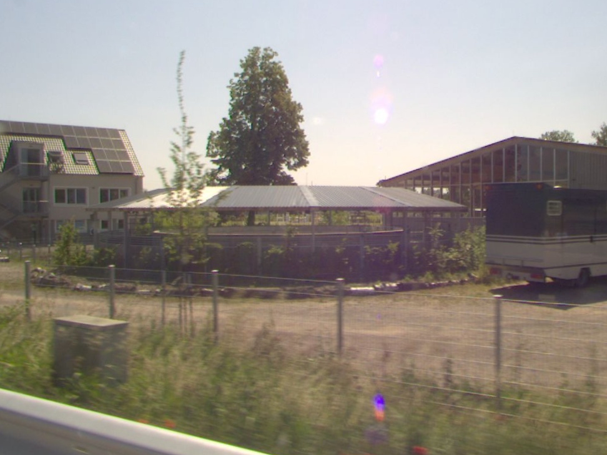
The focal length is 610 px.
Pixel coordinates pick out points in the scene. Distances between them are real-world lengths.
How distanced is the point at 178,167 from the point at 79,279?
1396 cm

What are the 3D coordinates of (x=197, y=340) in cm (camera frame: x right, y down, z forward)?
(-159, 166, 964)

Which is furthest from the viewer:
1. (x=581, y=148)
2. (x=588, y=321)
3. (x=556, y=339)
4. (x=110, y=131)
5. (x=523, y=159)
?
(x=110, y=131)

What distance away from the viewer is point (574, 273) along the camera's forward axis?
20.8 meters

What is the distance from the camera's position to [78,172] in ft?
185

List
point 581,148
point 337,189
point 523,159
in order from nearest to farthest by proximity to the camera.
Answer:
point 337,189, point 581,148, point 523,159

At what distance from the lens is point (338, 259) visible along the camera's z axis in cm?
2249

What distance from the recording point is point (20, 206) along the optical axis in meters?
54.0

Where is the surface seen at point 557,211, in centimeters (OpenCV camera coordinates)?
(992, -57, 2292)

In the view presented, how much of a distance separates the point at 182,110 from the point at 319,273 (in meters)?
11.2

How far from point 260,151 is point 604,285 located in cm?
2878

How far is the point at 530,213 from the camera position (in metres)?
20.2

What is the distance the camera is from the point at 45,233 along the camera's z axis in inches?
2167

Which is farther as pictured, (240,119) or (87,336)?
(240,119)

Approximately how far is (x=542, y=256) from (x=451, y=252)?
5.62 meters

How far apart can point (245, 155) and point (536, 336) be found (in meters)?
34.2

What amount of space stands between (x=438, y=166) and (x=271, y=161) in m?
14.4

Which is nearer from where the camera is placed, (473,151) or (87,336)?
(87,336)

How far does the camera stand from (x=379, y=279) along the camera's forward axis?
74.6ft

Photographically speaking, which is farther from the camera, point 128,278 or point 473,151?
point 473,151

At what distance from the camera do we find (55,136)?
193 feet

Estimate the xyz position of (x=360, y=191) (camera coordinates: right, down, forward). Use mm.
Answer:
(2542, -1523, 26719)

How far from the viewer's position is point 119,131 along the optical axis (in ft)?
207
